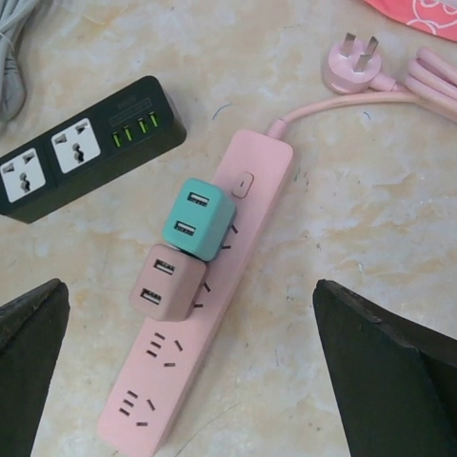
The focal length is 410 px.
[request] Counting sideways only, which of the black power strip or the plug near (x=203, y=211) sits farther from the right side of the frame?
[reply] The black power strip
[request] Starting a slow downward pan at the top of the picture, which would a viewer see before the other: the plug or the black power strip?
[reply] The black power strip
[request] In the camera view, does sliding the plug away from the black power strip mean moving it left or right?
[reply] Right
